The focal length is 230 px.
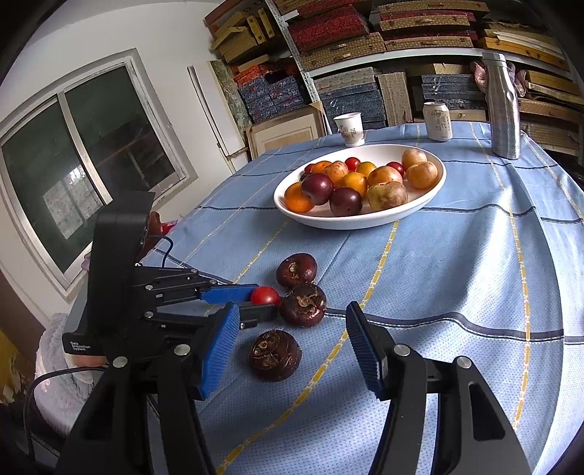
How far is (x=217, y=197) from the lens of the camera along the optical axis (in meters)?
0.553

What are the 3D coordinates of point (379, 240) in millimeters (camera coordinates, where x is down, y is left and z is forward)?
(-9, -93, 231)

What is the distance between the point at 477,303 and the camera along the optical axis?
124mm

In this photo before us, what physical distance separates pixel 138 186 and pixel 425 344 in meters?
1.579

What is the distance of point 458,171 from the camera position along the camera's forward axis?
277mm

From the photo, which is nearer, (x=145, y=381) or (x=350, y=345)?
(x=145, y=381)

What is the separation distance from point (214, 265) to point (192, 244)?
119 mm

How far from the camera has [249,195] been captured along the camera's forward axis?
486mm

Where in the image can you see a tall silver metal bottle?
(504, 106)

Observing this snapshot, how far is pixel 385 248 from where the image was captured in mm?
220

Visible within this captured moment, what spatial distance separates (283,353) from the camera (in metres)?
0.143

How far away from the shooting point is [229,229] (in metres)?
0.389

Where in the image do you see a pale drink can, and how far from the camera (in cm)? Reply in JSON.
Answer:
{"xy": [437, 121], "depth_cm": 35.7}

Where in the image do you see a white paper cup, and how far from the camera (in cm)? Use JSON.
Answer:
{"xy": [350, 129], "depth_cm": 48.9}

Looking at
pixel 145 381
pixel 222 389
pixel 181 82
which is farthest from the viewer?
pixel 181 82

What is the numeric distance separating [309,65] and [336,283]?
145.8 centimetres

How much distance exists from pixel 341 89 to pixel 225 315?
148.6 centimetres

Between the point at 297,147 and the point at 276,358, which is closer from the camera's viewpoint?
the point at 276,358

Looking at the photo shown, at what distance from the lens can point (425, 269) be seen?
179 mm

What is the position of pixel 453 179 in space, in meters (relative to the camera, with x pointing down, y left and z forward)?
(-0.106, -0.241, 0.264)
